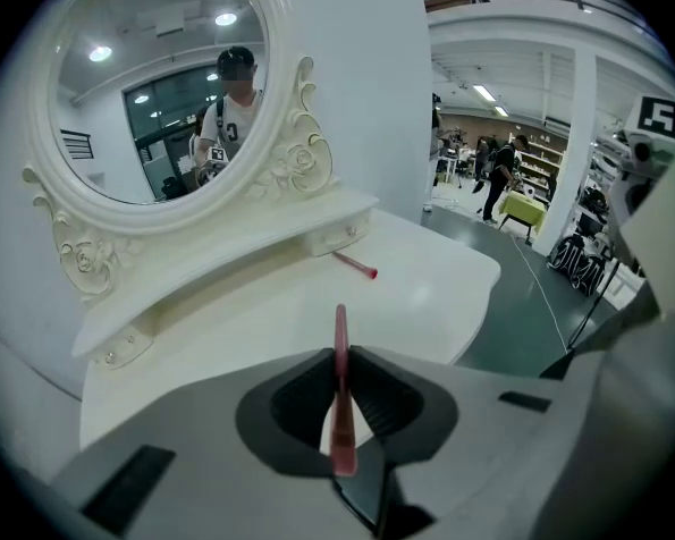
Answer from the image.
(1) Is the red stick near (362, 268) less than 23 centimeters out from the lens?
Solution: nope
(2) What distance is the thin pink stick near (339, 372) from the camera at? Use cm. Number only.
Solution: 10.5
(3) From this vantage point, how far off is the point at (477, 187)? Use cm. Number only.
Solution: 303.8
